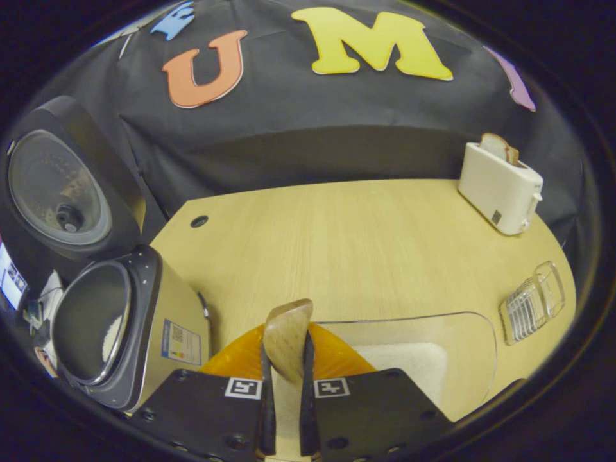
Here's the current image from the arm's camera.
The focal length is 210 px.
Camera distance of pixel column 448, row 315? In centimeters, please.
Maybe 22.2 cm.
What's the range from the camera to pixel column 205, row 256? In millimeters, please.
Pixel column 205, row 256 sits about 403 mm away.
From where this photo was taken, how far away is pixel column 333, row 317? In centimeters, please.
I'd estimate 25.4 cm.
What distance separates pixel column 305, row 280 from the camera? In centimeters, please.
31.9 cm, roughly.
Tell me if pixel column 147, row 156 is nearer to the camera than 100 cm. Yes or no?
yes
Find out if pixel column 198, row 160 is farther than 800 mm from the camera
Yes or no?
no
